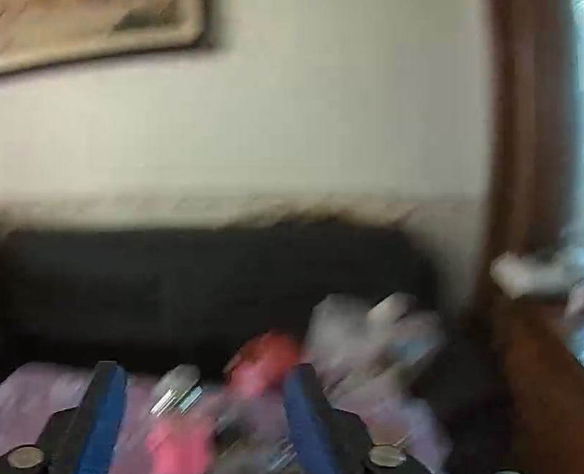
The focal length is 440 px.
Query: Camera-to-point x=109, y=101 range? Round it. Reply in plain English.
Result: The photo places point x=109, y=101 at a depth of 5 ft.
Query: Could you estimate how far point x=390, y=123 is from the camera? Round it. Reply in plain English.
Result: The camera is separated from point x=390, y=123 by 6 ft.
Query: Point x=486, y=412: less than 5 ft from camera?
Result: yes
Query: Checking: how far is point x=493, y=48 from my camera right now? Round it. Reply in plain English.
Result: Point x=493, y=48 is at a depth of 5 ft.
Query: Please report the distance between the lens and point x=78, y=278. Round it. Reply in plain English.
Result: From the viewpoint of this photo, point x=78, y=278 is 5 ft away.
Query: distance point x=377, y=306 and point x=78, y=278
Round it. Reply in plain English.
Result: From point x=377, y=306 to point x=78, y=278 it is 4 ft.
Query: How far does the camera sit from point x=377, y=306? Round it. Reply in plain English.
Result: Point x=377, y=306 sits 5 ft from the camera.
